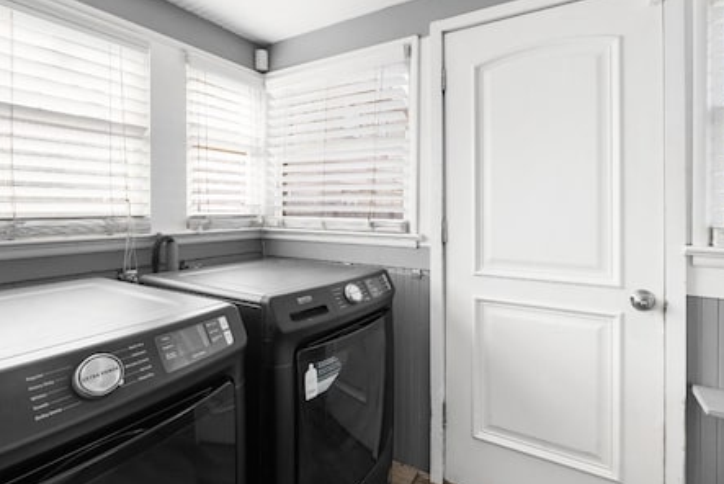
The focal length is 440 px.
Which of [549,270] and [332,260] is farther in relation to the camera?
[332,260]

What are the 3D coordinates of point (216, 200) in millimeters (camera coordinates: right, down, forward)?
(-772, -227, 2376)

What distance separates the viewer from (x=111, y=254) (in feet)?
6.32

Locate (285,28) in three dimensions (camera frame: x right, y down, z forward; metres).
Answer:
(-0.42, -1.17, 2.38)

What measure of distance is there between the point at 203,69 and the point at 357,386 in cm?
172

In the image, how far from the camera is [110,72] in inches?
73.6

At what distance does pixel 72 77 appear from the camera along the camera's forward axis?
1.75m

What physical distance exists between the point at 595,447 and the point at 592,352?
0.37 meters

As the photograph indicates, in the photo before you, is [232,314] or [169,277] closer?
[232,314]

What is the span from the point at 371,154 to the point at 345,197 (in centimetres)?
27

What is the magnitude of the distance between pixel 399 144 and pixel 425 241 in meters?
0.49

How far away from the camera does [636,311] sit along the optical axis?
5.26 feet

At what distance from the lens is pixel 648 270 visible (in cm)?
158

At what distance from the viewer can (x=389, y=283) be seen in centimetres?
191

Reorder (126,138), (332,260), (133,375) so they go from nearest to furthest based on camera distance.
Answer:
(133,375), (126,138), (332,260)

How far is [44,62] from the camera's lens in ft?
5.47

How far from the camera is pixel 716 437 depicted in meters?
1.48

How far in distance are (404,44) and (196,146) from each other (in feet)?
3.80

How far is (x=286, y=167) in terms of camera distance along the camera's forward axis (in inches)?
101

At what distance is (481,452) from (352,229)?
3.91 ft

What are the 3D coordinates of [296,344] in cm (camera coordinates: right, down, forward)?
(-20, 31, 137)

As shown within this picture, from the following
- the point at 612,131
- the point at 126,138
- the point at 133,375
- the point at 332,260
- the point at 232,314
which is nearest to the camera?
the point at 133,375
